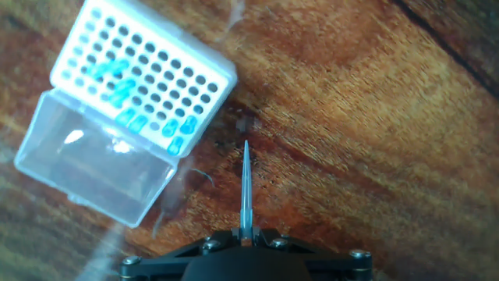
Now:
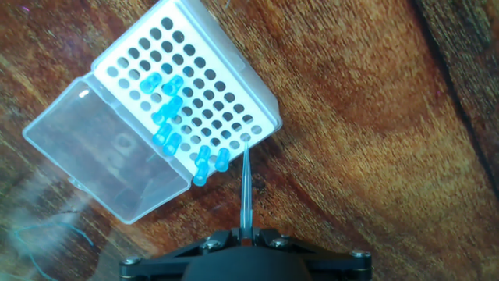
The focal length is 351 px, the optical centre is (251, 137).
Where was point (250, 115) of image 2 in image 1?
[201, 75]
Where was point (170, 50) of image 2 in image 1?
[107, 37]
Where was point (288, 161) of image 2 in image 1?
[268, 123]
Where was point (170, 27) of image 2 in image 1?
[100, 16]
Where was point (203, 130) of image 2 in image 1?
[164, 104]
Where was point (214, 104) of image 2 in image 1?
[165, 75]
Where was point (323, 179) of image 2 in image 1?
[309, 131]
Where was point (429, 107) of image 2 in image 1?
[381, 22]
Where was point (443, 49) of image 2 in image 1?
out of view
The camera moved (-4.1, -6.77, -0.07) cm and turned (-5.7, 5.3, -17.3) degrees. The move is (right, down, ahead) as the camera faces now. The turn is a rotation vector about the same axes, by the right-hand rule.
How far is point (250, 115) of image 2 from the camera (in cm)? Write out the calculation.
Match in image 1: (201, 75)
Lens distortion: small
With the camera's turn undone = (201, 75) rotated by (5.7, -5.3, 17.3) degrees = (193, 20)
Shift in y = 20 - 115 = -95 px
Pixels from centre = 20 - 137 = -117 px
Depth = (focal length * move down - pixels from centre * move ahead) / shift = (351 * (-6.77) - (-117) * (-0.07)) / (-95) = (-2376.27 - 8.19) / (-95) = -2384.46 / (-95) = 25.1 cm
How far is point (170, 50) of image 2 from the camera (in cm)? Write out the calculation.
Match in image 1: (107, 37)
Lens distortion: small
With the camera's turn undone = (107, 37) rotated by (5.7, -5.3, 17.3) degrees = (107, -54)
Shift in y = -54 - 50 = -104 px
Pixels from centre = -54 - 137 = -191 px
Depth = (focal length * move down - pixels from centre * move ahead) / shift = (351 * (-6.77) - (-191) * (-0.07)) / (-104) = (-2376.27 - 13.37) / (-104) = -2389.64 / (-104) = 23.0 cm
